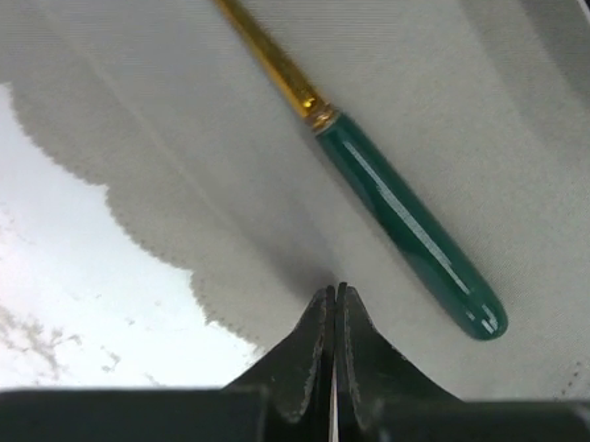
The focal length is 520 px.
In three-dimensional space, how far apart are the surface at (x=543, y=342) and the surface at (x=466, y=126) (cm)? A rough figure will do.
8
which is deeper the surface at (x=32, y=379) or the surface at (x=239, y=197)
surface at (x=32, y=379)
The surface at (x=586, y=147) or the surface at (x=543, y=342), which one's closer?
surface at (x=586, y=147)
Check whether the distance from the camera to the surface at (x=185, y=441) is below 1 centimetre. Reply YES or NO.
NO.
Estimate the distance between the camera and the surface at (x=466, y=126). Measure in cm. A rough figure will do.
13
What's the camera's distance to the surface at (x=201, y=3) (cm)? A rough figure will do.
13
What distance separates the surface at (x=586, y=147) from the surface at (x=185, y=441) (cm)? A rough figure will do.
13
